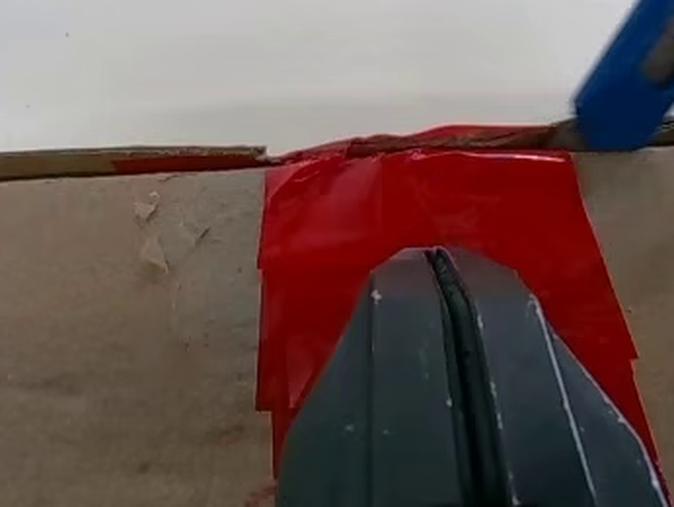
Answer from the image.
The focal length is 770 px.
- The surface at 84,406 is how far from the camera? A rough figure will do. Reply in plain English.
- It's 10 cm away.
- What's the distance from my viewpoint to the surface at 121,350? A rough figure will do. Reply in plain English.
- Looks like 11 cm.
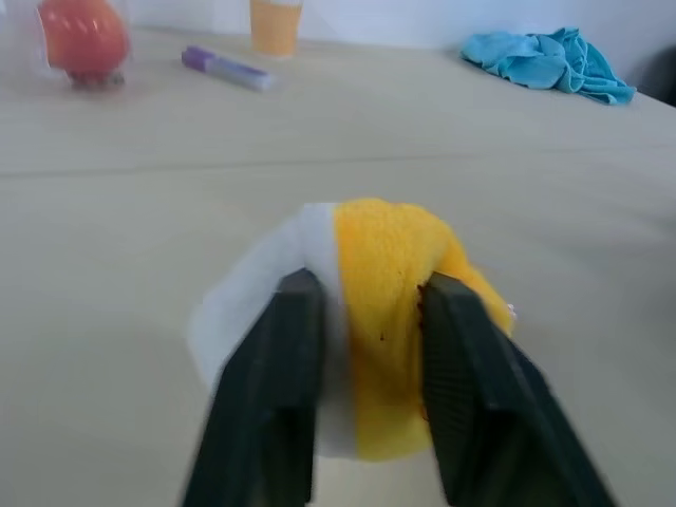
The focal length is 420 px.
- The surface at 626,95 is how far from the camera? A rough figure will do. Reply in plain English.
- It's 68 cm away.
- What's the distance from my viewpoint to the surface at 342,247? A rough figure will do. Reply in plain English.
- Looks like 9 cm.
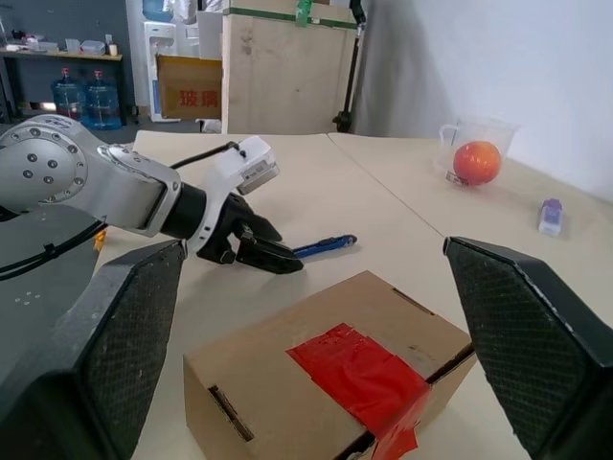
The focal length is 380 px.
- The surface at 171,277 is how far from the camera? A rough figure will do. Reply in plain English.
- It's 9 cm away.
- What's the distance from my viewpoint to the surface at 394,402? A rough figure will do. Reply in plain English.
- Looks like 18 cm.
